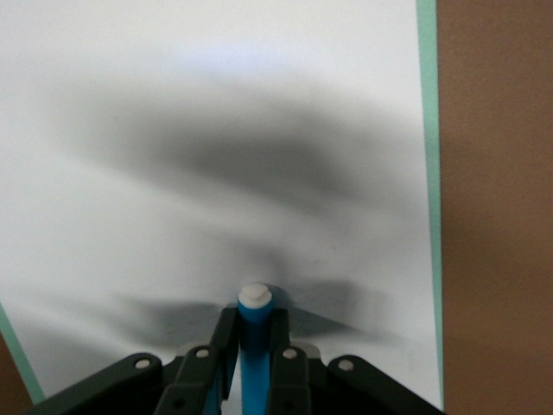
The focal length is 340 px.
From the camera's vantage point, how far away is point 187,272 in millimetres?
158

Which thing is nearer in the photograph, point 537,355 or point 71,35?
point 71,35

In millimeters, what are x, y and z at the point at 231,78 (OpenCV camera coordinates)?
(-19, -53, 134)

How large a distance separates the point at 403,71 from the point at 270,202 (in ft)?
0.25

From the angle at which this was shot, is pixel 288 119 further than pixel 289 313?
No

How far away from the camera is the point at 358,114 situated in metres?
0.14

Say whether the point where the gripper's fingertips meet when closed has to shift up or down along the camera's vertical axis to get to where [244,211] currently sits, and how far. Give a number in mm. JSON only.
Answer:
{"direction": "up", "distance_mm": 59}

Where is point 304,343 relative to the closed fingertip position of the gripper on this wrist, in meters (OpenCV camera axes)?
(0.023, 0.006, -0.001)

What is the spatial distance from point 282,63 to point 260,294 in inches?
3.87

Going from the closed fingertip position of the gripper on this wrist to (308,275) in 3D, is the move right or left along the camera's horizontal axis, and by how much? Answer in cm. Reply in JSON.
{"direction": "right", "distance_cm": 2.5}

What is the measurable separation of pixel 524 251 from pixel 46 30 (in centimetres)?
22.6

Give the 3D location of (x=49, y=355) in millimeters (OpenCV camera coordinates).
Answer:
(-120, 77, 174)

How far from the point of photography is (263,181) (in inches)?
5.73

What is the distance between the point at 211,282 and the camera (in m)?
0.16

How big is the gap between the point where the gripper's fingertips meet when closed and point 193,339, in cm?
3.4

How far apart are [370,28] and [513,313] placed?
5.91 inches

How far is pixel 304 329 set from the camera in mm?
166

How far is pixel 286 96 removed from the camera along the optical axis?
13.6 cm

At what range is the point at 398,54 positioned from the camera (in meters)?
0.13

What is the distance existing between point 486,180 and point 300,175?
0.08m

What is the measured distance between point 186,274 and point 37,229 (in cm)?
7.2

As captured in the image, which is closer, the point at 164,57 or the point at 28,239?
the point at 164,57

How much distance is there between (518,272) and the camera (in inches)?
6.20

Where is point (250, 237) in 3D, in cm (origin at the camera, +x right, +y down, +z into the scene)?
(-1.3, 1.3, 15.3)

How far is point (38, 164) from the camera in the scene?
145 mm
